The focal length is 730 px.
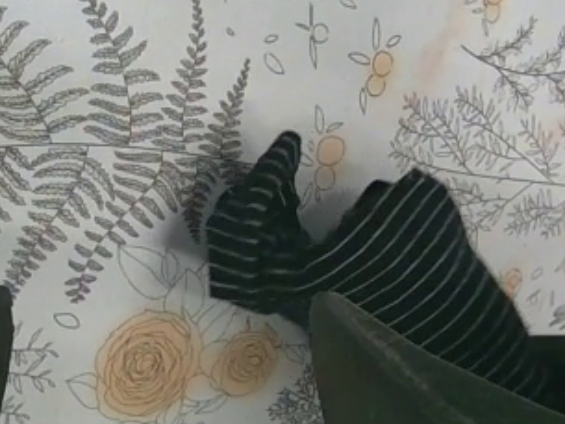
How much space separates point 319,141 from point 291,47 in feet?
0.12

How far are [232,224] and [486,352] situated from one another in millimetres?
84

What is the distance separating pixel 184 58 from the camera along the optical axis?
21.9cm

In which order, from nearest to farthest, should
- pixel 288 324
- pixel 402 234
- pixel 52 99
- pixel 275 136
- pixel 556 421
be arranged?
pixel 556 421, pixel 52 99, pixel 402 234, pixel 275 136, pixel 288 324

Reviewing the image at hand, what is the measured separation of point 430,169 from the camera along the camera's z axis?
0.981 feet

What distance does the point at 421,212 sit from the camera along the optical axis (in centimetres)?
22.2

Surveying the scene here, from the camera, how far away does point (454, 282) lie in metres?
0.22

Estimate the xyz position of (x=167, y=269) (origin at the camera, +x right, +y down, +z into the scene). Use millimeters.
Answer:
(-38, 19, 235)

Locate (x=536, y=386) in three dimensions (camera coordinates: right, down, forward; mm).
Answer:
(76, 53, 234)

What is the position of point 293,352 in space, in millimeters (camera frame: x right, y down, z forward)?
(4, 53, 279)

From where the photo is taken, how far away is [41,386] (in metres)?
0.22

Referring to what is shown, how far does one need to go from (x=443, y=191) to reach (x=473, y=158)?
0.09 metres

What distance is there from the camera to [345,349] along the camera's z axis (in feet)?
0.41

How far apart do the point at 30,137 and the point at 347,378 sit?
0.12 m

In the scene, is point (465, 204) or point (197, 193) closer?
point (197, 193)

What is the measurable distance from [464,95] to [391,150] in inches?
1.61

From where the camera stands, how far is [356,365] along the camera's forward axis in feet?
0.39

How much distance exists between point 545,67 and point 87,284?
0.22m

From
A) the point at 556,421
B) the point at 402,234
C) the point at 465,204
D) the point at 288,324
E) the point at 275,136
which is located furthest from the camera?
the point at 465,204

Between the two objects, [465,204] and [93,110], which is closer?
[93,110]

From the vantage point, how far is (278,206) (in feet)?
0.71

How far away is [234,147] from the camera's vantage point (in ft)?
0.78

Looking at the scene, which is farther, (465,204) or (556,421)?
(465,204)
